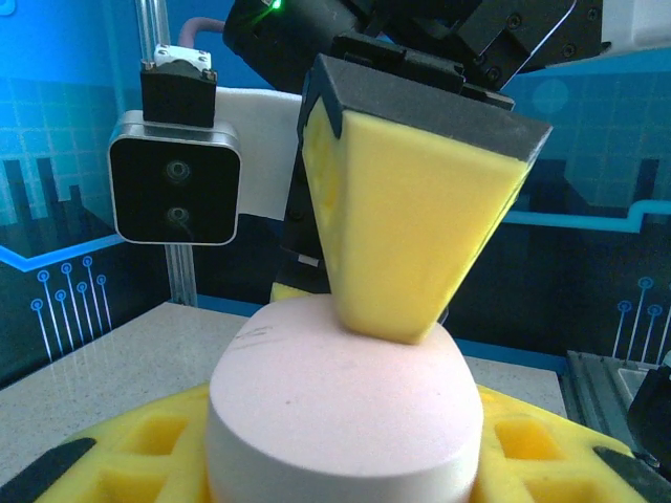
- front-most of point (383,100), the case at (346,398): The case at (346,398)
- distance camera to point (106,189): 69 cm
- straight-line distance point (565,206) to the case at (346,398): 63 cm
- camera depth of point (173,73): 13 cm
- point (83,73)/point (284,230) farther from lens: Point (83,73)
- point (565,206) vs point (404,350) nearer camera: Point (404,350)
